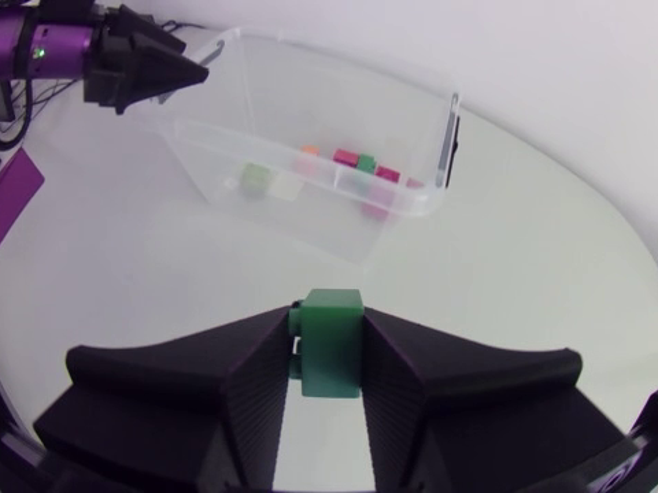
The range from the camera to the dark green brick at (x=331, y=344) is 9.2 centimeters.
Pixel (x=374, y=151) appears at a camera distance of 38.8 centimeters.
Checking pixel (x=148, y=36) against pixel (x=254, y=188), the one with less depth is pixel (x=148, y=36).
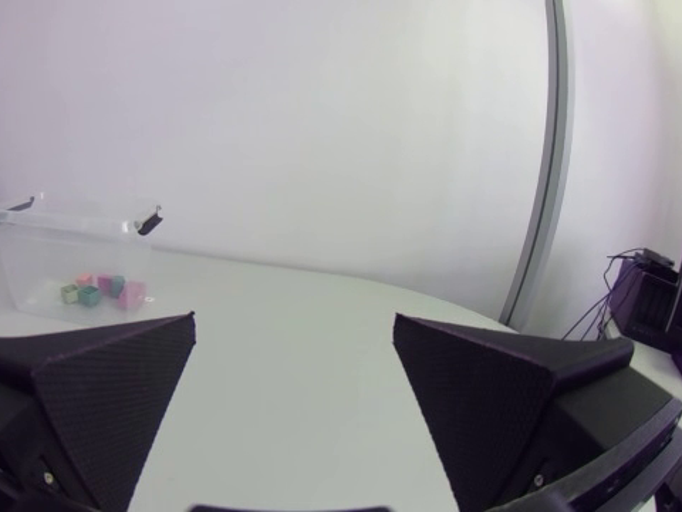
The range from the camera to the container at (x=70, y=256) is 32.9 centimeters.
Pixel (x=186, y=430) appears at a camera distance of 27.7 centimeters.
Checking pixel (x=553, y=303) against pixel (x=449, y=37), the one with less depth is pixel (x=449, y=37).
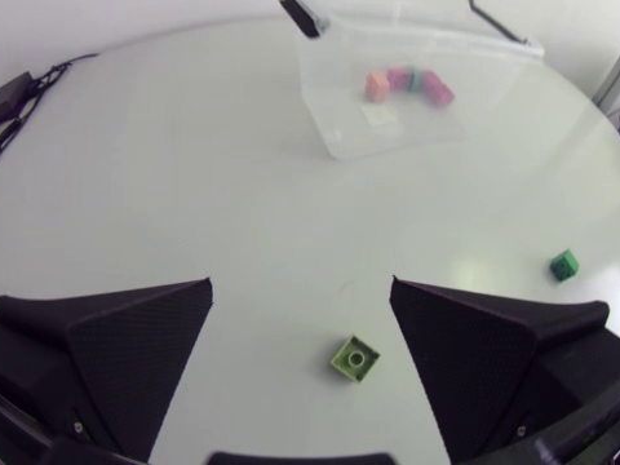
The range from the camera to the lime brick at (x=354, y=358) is 23.1 centimeters.
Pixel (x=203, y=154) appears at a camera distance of 33.2 centimeters.
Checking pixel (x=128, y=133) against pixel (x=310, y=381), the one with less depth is pixel (x=310, y=381).
